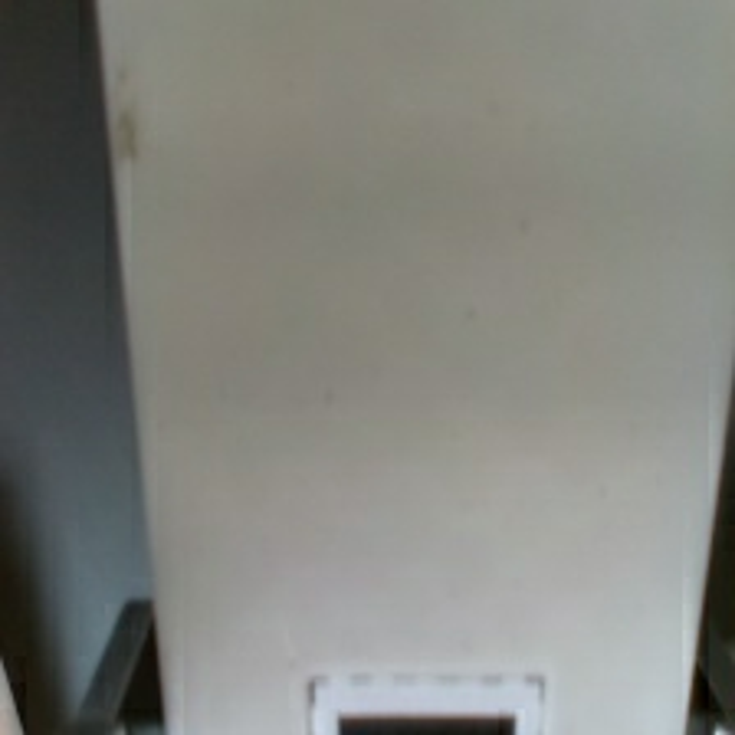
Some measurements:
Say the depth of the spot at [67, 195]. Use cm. roughly 15.0 centimetres
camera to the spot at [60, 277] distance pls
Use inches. roughly 6.1 inches
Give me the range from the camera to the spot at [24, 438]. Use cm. roughly 16.4 centimetres
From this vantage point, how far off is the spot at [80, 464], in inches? roughly 6.6 inches
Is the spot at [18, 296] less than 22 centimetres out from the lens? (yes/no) yes
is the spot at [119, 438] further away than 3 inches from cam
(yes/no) yes
